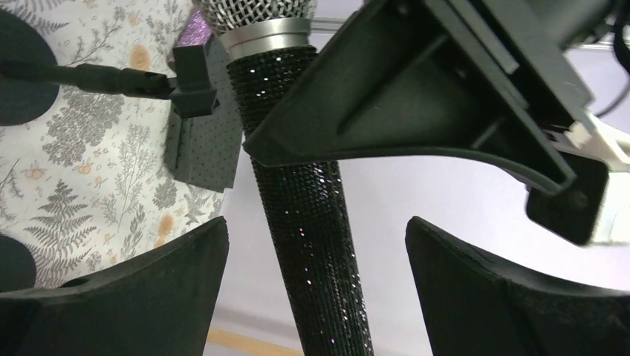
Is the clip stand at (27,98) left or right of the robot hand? left
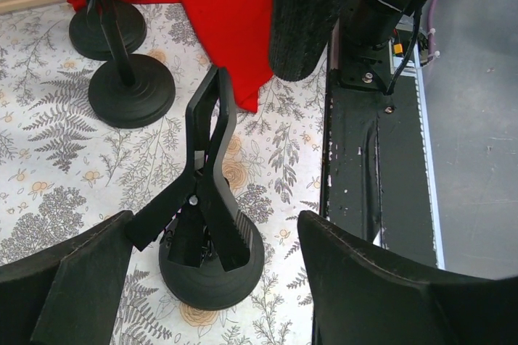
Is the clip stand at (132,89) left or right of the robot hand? left
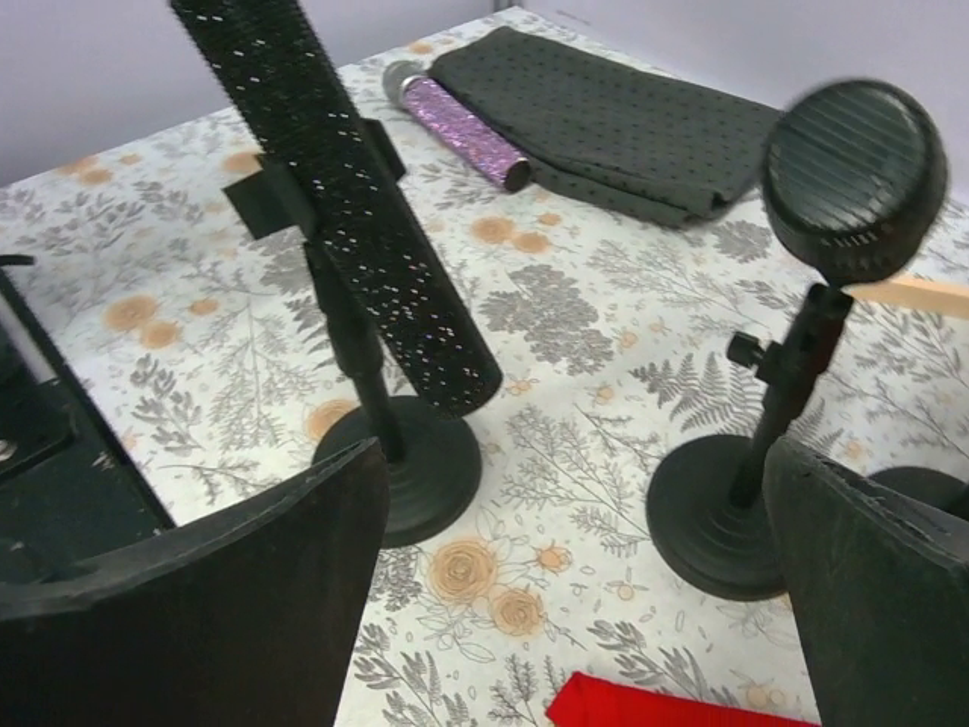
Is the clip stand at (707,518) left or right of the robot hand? right
